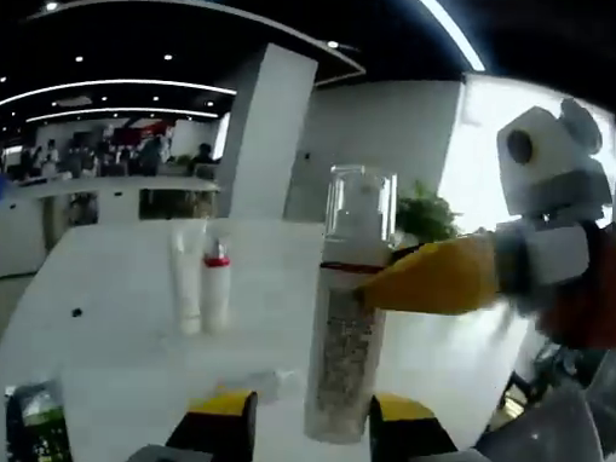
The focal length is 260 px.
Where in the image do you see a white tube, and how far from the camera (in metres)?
(184,279), 0.330 metres

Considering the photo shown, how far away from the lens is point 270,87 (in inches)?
96.50

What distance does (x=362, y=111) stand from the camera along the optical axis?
9.676 ft

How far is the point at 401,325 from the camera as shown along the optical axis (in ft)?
1.705

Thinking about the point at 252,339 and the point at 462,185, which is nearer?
the point at 252,339

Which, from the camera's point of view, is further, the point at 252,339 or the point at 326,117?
the point at 326,117

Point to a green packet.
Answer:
(36, 427)

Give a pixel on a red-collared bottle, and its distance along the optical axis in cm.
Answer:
(214,287), 36.0 cm

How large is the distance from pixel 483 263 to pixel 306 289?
561mm

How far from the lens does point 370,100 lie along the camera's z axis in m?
2.856

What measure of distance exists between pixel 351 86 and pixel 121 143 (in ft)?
13.202

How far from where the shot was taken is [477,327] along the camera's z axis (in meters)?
0.582

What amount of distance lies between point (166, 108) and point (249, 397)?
5.684m

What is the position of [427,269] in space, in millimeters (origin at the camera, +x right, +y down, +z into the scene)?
(36, 11, 71)

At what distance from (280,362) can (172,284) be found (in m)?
0.198

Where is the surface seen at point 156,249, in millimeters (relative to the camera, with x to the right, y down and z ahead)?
(-443, 37, 659)

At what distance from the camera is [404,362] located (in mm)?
391

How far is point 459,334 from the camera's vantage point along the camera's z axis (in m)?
0.524

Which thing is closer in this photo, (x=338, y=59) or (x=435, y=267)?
(x=435, y=267)

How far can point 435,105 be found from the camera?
226.9cm

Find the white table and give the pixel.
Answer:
(109, 362)

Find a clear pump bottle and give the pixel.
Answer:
[345, 313]
